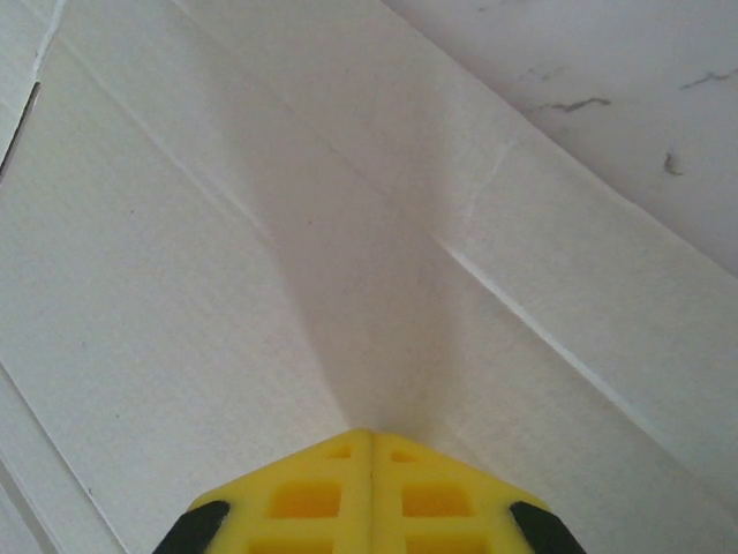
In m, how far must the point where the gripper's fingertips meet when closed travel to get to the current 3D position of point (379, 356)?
0.021

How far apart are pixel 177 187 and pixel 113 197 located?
24 millimetres

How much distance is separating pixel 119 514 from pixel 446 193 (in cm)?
13.2

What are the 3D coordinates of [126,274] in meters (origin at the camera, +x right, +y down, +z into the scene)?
(-0.066, -0.002, 0.123)

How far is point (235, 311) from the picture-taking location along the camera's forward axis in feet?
0.356

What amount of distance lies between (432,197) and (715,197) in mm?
45

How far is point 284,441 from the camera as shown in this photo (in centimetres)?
10.6

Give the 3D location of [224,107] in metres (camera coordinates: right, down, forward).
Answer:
(-0.034, -0.040, 0.105)

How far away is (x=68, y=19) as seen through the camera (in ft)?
0.407

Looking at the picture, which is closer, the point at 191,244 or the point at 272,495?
the point at 272,495

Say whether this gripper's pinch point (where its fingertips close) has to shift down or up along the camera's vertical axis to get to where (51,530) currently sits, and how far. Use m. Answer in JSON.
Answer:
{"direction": "down", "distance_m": 0.046}

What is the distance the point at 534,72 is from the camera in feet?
0.255

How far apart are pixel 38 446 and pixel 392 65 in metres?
0.159

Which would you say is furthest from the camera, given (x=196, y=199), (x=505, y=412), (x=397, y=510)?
(x=196, y=199)

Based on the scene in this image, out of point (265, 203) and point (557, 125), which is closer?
point (557, 125)

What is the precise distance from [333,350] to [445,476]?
0.122 feet

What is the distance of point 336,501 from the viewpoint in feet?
0.235

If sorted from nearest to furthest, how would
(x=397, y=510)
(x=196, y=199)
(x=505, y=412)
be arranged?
1. (x=397, y=510)
2. (x=505, y=412)
3. (x=196, y=199)

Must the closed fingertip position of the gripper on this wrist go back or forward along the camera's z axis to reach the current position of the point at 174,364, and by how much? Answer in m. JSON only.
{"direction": "forward", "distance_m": 0.025}

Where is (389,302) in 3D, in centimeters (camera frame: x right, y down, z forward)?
(0.4, 0.4, 9.2)

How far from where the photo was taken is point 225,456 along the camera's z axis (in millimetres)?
114

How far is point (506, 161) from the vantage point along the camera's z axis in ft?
0.265

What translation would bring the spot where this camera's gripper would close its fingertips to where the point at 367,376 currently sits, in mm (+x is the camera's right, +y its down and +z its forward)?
(-1, -16, 3)

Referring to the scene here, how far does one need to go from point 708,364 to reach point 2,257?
18.9cm

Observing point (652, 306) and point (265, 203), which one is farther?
point (265, 203)

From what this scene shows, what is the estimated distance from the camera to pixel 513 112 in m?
0.080

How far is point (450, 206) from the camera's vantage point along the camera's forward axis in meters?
0.086
